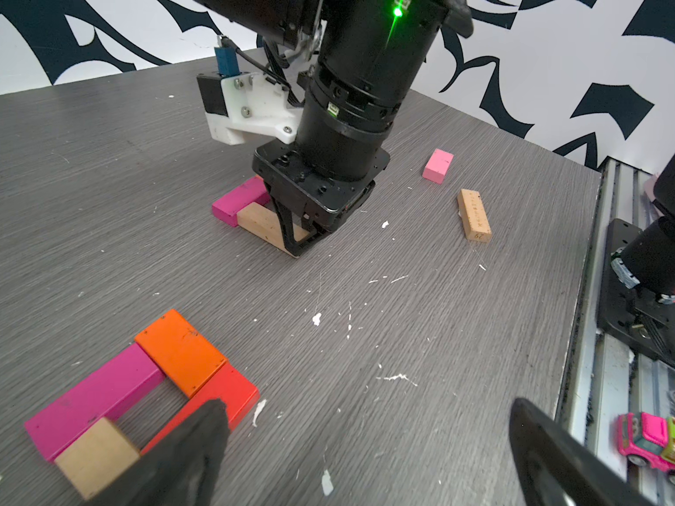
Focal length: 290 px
the tan block at [101, 453] sideways distance from gripper (m)	0.14 left
viewer distance to the magenta block at [130, 375] (m)	0.19
lateral correction for the magenta block at [130, 375]	left
the orange block at [173, 344] left/right of gripper	left
vertical aim offset for the tan block at [101, 453], gripper frame (m)	0.08 down
